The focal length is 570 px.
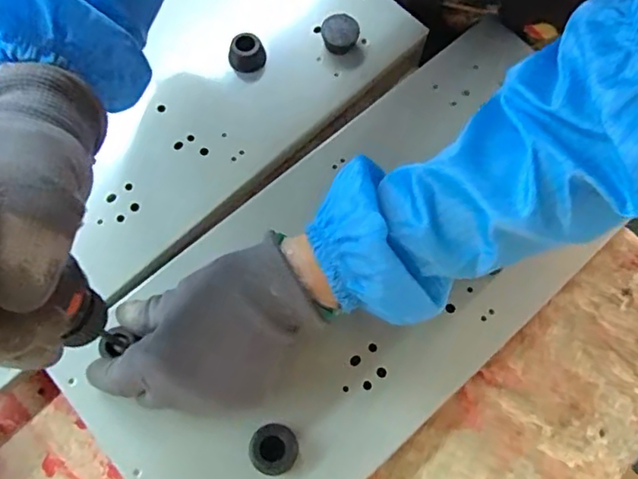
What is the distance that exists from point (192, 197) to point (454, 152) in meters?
0.207

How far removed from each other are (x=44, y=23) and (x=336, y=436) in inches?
11.17

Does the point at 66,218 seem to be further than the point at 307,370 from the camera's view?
No

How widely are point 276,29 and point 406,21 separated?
110mm

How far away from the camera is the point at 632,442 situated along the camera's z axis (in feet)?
1.289

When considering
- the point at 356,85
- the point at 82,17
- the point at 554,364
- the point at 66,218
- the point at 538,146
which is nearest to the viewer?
the point at 66,218

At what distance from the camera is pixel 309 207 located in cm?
43.1

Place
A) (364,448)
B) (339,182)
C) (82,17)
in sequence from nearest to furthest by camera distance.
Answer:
1. (82,17)
2. (339,182)
3. (364,448)

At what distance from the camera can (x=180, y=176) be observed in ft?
1.410

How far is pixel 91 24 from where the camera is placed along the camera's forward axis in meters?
0.254

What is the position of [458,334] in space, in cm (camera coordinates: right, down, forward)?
(9.7, 6.6, 39.2)

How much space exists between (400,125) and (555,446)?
10.11 inches

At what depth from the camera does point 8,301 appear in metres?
0.177

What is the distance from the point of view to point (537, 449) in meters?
0.390

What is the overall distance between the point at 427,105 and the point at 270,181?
5.51 inches

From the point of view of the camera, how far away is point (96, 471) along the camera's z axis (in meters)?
0.387

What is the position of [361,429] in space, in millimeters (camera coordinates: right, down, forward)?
(28, 125, 370)

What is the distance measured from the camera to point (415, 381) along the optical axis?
0.382m

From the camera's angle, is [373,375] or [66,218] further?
[373,375]

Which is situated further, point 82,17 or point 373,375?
point 373,375

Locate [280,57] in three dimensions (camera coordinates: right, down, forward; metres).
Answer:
(-0.032, -0.151, 0.469)

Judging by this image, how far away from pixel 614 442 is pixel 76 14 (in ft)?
1.374

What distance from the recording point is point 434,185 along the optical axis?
0.304m
